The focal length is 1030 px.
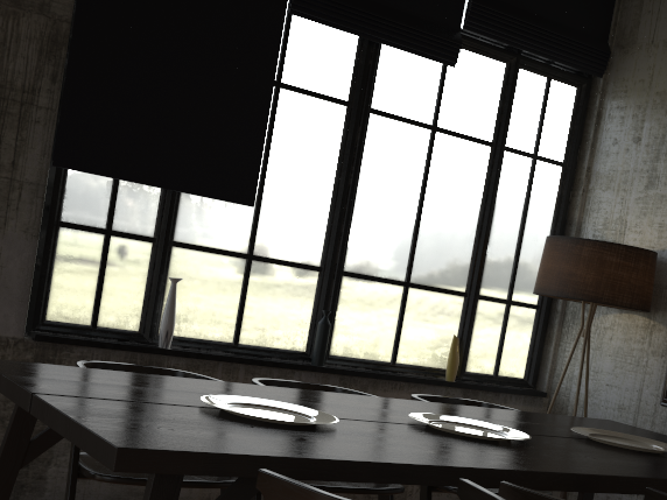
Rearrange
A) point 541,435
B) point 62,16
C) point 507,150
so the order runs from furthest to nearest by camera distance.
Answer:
point 507,150 > point 62,16 > point 541,435

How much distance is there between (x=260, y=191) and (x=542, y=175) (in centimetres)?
227

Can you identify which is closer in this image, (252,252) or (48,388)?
(48,388)

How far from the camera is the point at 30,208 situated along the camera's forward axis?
5408 mm

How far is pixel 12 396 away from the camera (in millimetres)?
3607

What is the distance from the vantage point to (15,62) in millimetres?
5331

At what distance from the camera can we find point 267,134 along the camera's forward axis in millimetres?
6236

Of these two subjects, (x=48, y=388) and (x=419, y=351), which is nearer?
(x=48, y=388)

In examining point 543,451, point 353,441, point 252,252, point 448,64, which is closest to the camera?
point 353,441

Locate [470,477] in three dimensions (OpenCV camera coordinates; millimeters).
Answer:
(460, 761, 3415)

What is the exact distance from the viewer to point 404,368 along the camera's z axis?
6872 millimetres

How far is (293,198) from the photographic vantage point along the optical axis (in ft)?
20.8

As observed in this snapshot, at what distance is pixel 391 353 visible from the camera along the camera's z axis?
22.4 feet

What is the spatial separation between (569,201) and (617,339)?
1.12 metres

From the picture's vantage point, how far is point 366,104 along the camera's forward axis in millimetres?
6548

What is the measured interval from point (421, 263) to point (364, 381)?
0.90 m

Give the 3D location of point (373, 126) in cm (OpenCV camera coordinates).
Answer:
(25, -77, 663)

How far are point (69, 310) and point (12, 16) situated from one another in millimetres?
1545

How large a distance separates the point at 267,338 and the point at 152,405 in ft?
8.91

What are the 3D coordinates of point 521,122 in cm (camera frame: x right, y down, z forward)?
(130, -87, 728)

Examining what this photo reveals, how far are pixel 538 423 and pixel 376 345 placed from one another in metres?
1.77

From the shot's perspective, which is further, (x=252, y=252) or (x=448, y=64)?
(x=448, y=64)

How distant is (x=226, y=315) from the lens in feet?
20.2
